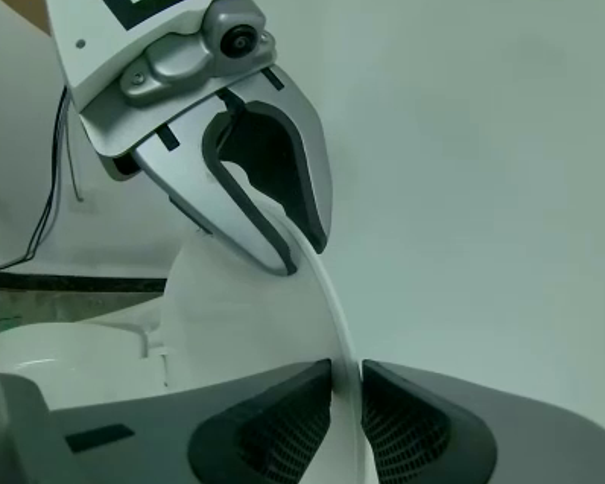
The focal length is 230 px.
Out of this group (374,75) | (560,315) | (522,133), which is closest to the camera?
(560,315)

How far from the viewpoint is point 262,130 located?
0.136 metres

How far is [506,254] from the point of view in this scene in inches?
11.63

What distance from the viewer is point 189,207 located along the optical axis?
0.109 metres

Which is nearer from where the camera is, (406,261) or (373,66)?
(406,261)

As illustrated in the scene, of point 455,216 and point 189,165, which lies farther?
point 455,216

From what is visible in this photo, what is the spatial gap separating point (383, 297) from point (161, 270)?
2.641ft

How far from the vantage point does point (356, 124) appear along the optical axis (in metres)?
0.601

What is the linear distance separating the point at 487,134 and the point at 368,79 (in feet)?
1.296

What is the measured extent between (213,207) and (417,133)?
0.508 m

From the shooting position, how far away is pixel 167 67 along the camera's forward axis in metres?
0.086

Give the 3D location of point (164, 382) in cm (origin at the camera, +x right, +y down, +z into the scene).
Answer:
(-24.0, 22.9, 33.4)

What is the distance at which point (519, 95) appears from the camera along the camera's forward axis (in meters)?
0.276

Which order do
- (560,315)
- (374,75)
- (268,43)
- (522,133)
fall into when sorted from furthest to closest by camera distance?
(374,75), (522,133), (560,315), (268,43)

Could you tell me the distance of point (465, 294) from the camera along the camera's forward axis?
346 mm

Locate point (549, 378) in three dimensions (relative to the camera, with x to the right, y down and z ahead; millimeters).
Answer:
(387, 224, 204)

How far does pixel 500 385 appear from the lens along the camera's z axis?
0.267m

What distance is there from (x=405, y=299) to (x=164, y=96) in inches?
19.22

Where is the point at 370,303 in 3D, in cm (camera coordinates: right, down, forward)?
(15.7, 14.7, 51.5)

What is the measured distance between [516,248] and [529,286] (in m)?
0.069

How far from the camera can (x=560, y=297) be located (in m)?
0.217

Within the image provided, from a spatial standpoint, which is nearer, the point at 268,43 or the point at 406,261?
the point at 268,43

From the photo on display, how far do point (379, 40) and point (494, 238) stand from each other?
0.627 metres
